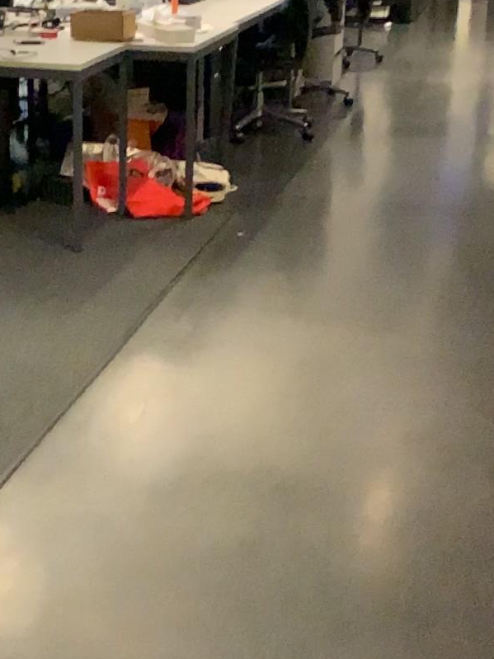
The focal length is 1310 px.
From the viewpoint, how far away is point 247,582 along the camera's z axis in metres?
2.83

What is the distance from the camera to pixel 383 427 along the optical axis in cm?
361

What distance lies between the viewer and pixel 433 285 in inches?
187

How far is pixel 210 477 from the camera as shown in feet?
10.8

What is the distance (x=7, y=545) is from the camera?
2916 millimetres

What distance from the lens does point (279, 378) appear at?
3.92 meters
